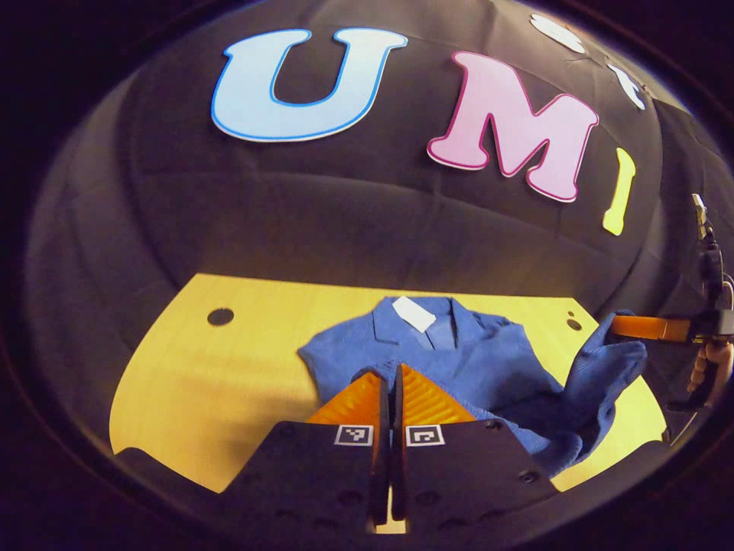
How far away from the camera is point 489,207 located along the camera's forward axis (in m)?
0.43

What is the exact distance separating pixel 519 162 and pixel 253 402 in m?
0.65

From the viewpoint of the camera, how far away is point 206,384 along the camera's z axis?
29.2 centimetres

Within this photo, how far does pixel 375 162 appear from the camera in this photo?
0.36 metres

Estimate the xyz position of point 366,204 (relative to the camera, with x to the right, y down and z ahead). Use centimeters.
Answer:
(-0.2, -13.9, 40.8)

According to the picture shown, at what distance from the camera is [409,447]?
59 mm

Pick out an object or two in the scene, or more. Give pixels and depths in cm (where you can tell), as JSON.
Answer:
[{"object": "blue corduroy garment", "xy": [481, 366]}, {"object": "yellow table", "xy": [206, 376], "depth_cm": 30.7}]

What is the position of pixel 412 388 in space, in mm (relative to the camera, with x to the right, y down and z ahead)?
(22, 64, 108)

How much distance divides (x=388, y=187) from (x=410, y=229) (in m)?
0.10

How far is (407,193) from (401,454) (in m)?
0.42

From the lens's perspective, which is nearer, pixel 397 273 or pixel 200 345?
pixel 200 345

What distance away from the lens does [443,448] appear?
0.06m

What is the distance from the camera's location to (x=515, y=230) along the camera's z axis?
46.6cm

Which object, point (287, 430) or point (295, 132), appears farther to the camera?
point (295, 132)

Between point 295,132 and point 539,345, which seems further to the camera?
point 539,345

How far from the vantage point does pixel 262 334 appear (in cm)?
41.8

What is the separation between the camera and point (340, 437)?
0.07 metres

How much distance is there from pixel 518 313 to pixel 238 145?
763 mm
